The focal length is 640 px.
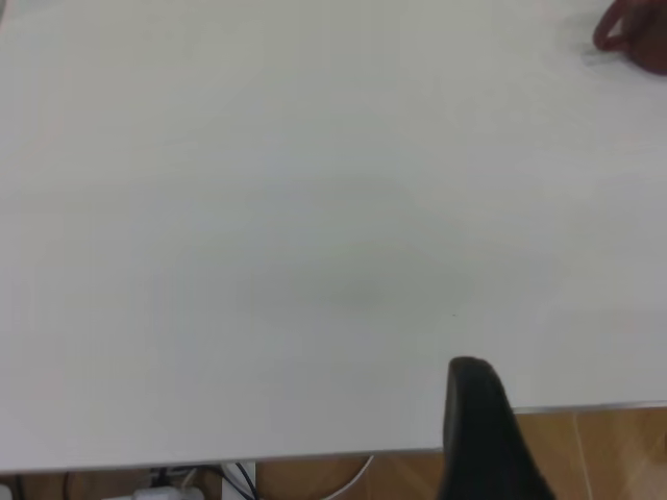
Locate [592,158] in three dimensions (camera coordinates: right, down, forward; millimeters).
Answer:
(215, -85, 549)

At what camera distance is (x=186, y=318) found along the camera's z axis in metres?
0.493

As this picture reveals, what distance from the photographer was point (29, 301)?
502mm

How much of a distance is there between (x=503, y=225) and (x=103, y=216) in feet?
1.084

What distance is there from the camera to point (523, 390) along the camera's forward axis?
1.511ft

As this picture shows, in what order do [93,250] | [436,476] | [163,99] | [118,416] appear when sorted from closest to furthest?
[118,416], [93,250], [163,99], [436,476]

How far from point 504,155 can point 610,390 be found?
0.693 feet

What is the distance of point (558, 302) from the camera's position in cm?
49.0

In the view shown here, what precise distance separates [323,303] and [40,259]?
0.232 m

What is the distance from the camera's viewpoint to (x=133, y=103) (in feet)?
1.923

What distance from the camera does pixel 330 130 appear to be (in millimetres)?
569

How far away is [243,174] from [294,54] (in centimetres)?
14.1

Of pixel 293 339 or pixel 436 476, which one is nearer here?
pixel 293 339

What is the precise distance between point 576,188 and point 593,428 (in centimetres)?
99.9

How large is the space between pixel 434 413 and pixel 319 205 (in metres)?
0.193

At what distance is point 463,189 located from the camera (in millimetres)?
539

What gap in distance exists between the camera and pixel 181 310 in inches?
19.52

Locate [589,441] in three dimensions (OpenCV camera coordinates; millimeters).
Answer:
(526, 389, 1363)

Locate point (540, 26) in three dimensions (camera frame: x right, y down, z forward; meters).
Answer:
(0.192, -0.222, 0.618)

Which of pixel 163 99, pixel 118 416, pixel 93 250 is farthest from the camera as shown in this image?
pixel 163 99

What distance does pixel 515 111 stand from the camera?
0.573 meters

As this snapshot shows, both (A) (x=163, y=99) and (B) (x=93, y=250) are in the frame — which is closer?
(B) (x=93, y=250)

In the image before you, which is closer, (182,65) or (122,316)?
(122,316)
